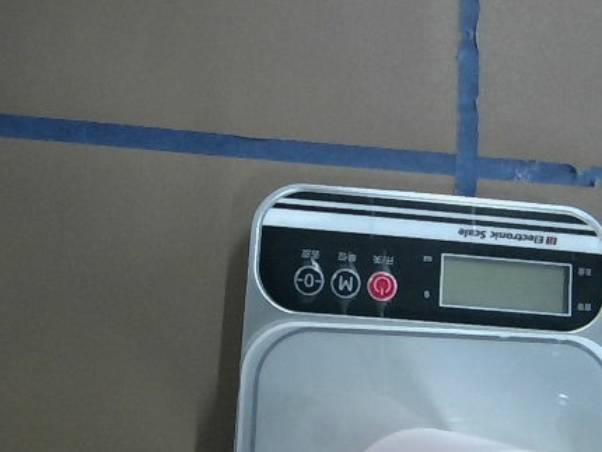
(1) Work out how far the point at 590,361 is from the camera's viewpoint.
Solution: ~24.9 cm
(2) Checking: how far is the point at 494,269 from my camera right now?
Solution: ~26.3 cm
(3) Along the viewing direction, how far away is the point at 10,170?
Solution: ~27.2 cm
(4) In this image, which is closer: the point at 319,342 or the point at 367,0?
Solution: the point at 319,342
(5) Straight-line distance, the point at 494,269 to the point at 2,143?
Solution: ~21.0 cm
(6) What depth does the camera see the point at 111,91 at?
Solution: ~28.1 cm
